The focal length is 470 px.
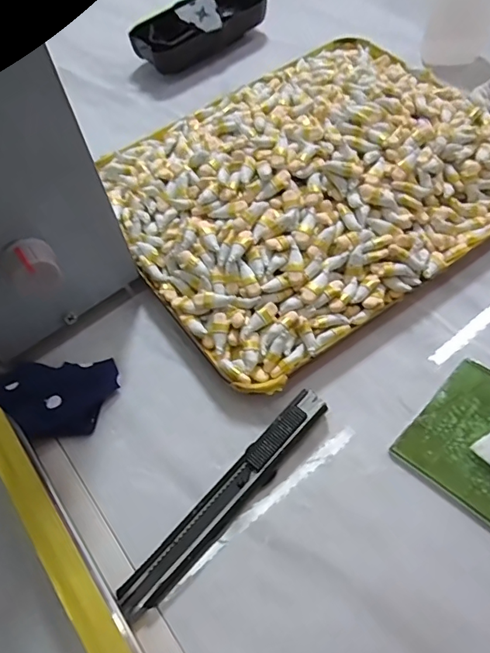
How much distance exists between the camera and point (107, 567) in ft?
0.652

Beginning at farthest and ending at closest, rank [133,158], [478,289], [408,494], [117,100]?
[117,100]
[133,158]
[478,289]
[408,494]

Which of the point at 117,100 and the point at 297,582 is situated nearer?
the point at 297,582

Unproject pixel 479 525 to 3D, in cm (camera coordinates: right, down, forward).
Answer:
(10.2, 8.6, 20.6)

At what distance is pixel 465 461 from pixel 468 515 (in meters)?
0.023

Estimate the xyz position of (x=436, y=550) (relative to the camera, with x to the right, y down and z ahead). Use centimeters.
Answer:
(8.2, 9.6, 20.2)

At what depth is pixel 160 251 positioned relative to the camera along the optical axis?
26.6cm

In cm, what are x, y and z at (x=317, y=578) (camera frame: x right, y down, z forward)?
(3.1, 10.7, 19.8)

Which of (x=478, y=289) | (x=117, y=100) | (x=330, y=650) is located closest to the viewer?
(x=330, y=650)

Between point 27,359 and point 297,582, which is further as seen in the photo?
point 27,359

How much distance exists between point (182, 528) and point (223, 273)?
0.129 metres

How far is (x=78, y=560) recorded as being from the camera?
18.6 centimetres

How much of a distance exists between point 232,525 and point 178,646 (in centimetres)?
5.1

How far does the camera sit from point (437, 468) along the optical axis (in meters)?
0.212

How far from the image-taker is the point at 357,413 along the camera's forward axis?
0.232 meters

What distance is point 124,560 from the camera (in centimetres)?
20.4

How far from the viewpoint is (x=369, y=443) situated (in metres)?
0.224

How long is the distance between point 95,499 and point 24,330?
0.304 ft

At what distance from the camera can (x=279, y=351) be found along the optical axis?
0.236 m

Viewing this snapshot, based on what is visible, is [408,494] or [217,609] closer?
[217,609]

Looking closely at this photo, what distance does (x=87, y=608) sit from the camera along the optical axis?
17.8 cm

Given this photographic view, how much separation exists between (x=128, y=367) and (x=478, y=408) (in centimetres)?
17.6

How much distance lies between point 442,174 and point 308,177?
84 mm
